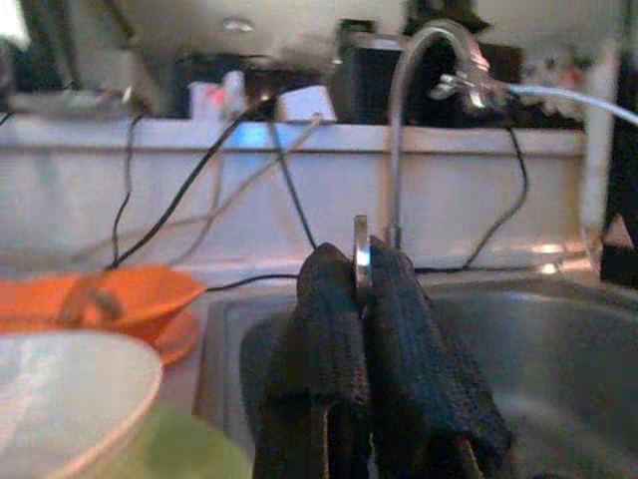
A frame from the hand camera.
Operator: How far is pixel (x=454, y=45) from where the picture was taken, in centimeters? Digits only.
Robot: 41.2
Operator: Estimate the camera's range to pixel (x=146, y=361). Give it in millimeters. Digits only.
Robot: 195
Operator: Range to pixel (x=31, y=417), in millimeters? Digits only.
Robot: 208
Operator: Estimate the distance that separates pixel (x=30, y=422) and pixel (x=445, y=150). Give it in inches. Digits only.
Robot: 22.4
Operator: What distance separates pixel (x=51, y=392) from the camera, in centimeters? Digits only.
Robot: 20.6
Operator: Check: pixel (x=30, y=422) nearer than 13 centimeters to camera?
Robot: No.
